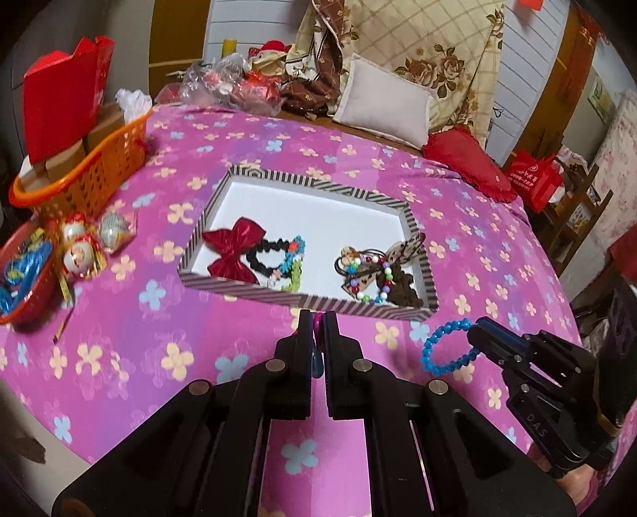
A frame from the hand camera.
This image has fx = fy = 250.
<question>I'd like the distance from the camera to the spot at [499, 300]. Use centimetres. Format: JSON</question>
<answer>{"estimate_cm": 38.1}</answer>
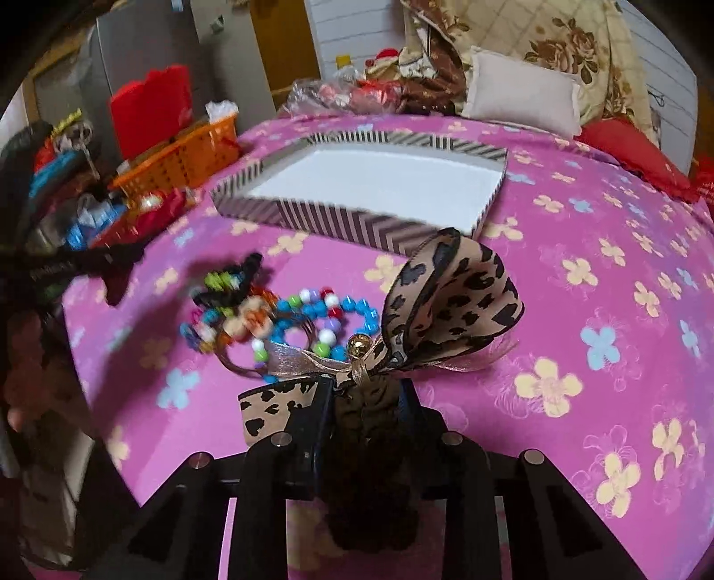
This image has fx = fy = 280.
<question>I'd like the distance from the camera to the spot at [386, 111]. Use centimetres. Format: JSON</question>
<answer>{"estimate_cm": 68.3}</answer>
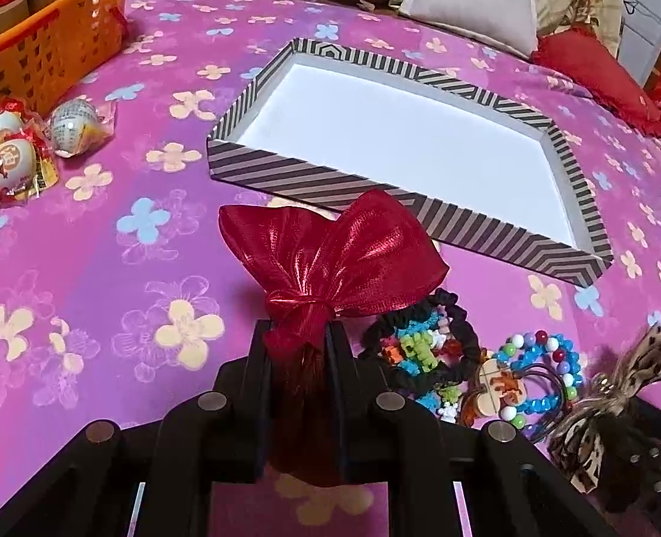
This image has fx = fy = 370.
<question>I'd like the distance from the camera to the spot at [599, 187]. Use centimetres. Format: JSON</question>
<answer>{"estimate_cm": 36.9}</answer>
